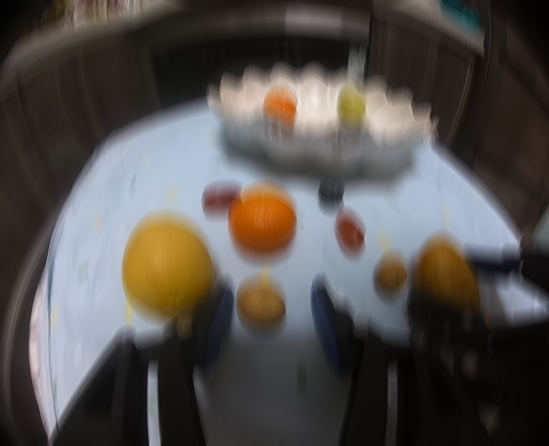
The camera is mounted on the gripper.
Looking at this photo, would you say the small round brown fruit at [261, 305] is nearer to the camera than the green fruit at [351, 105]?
yes

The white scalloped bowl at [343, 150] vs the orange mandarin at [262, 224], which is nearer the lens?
the orange mandarin

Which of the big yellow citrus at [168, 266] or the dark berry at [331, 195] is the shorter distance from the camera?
the big yellow citrus

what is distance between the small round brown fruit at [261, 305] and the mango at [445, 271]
around 110 mm

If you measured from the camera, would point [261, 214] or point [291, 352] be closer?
point [291, 352]

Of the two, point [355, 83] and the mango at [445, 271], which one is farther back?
point [355, 83]

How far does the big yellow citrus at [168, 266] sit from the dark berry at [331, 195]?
around 134 mm

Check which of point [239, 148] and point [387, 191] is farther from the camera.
point [239, 148]

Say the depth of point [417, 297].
around 99 mm

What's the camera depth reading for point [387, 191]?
around 184 mm

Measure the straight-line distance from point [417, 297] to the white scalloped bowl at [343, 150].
around 118 mm

